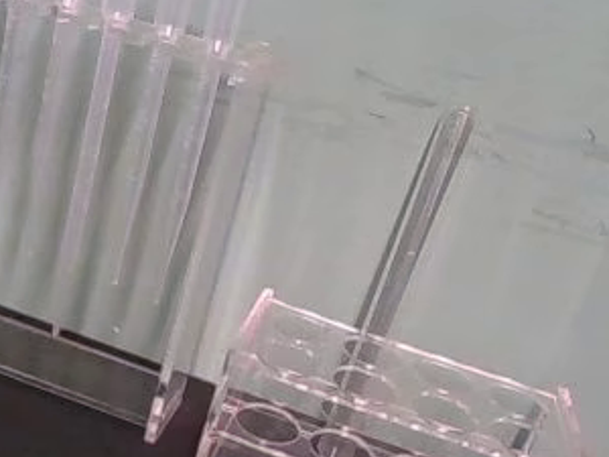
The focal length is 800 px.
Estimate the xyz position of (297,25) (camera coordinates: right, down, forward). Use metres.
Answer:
(-0.004, -0.094, 0.381)

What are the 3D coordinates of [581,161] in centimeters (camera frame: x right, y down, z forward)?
(12.5, -3.0, 37.4)

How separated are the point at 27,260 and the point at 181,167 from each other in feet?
0.36

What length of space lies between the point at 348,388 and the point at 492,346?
0.248 feet

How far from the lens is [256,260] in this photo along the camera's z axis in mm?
416

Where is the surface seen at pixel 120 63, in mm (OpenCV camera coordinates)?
(-91, -81, 395)

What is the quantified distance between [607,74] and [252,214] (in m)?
0.18

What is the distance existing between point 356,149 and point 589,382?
16.4 centimetres

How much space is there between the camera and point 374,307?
0.41 m

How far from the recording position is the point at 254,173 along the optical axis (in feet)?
1.33

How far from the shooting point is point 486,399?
1.330 feet

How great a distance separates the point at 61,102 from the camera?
1.334ft

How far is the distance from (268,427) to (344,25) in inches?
7.68

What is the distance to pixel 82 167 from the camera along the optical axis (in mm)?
413

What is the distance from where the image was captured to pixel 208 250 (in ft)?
1.32

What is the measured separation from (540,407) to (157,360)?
0.668 feet

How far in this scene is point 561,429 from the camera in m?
0.37

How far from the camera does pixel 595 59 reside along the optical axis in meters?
0.36
